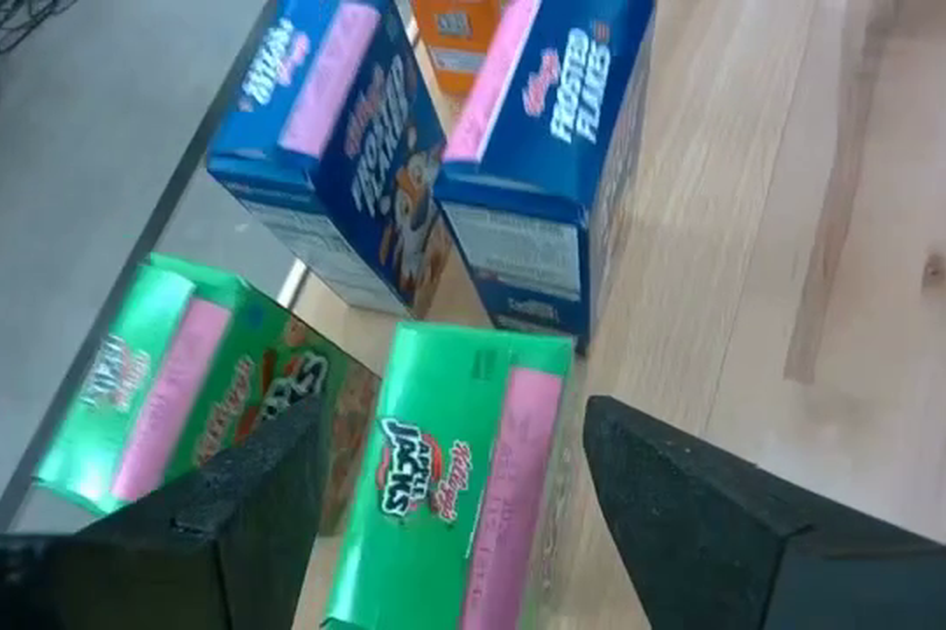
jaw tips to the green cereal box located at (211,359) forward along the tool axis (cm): 4
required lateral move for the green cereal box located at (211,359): left
